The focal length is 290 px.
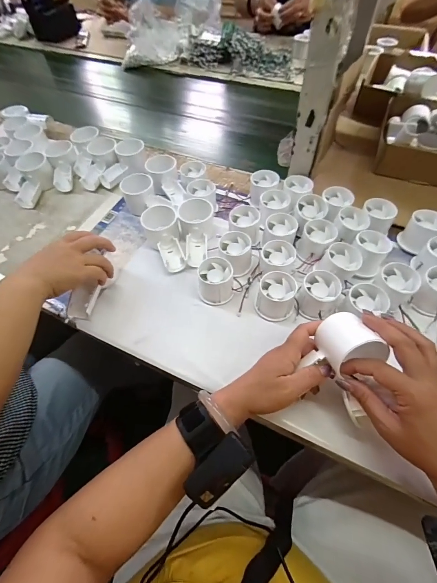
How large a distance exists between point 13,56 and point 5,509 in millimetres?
1829

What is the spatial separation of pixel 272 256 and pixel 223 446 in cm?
27.0

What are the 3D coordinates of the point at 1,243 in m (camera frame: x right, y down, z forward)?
(-0.410, -0.091, 0.546)

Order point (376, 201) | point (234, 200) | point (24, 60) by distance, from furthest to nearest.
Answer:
point (24, 60), point (234, 200), point (376, 201)

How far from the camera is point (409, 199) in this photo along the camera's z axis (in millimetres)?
571

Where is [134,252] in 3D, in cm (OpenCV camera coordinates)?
(-14.7, -6.8, 50.6)

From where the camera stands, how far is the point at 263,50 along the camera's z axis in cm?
91.7

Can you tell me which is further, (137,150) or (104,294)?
(137,150)

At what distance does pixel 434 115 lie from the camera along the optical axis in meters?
0.618

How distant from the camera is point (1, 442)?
17.68 inches

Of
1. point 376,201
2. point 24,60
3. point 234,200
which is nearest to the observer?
point 376,201

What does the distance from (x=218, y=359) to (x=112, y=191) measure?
1.400 ft

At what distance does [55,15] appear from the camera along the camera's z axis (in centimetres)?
110.4

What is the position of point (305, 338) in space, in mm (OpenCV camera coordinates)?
(98, 53, 326)

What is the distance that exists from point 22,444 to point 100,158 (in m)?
0.549

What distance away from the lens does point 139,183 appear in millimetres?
534

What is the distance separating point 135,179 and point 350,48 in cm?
62.2

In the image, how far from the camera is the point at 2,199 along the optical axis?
0.590 metres

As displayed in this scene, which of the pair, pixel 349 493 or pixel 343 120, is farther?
pixel 343 120

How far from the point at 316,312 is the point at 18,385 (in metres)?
0.530

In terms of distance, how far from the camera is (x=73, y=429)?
55.6 centimetres

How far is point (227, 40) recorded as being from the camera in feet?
2.942

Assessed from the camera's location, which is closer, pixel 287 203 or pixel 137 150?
pixel 287 203
